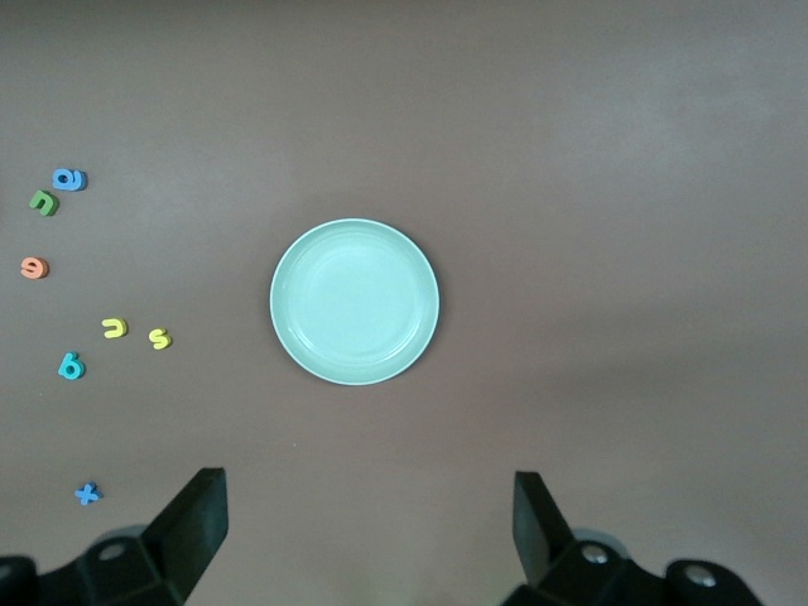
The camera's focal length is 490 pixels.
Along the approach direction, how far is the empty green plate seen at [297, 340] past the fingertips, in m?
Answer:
~0.432 metres
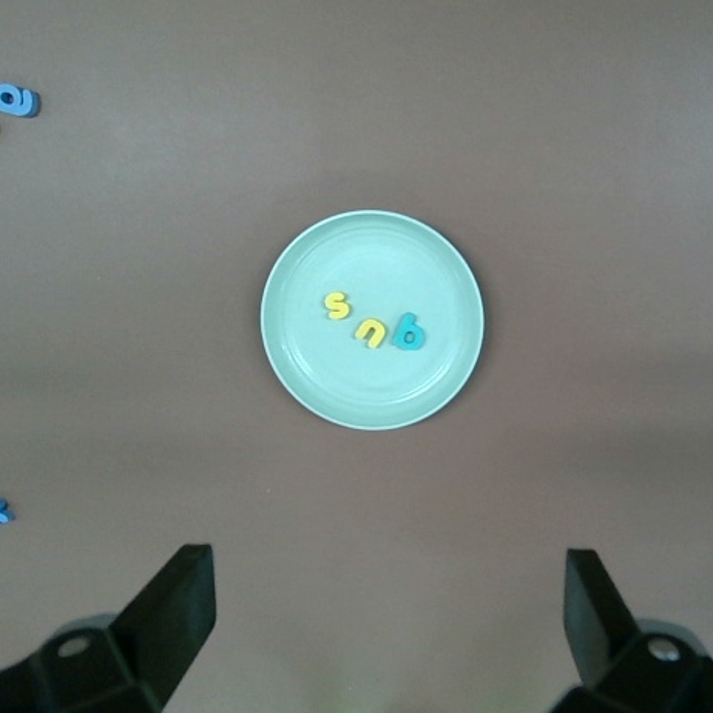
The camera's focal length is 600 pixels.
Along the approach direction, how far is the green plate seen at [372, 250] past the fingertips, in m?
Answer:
~0.391 metres
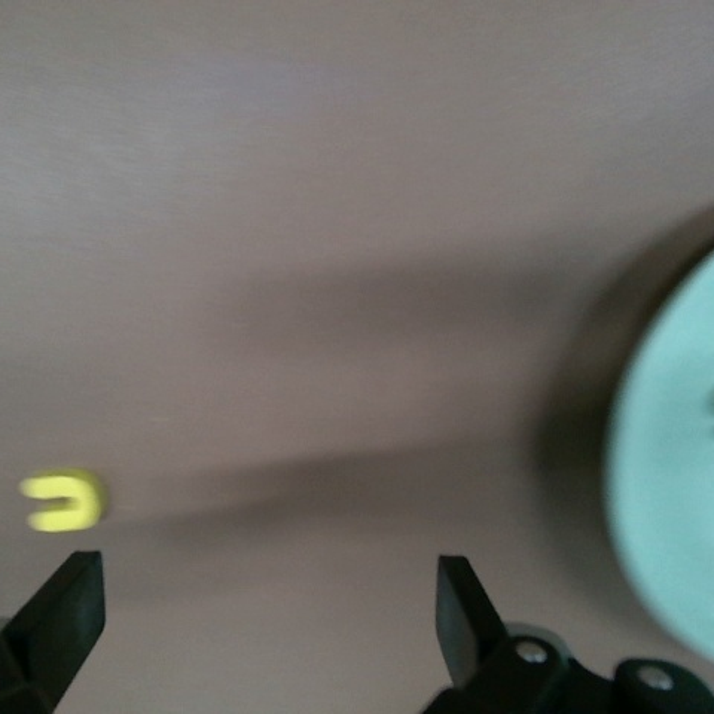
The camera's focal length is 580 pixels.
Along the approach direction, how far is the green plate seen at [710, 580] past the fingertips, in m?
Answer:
~0.063 metres
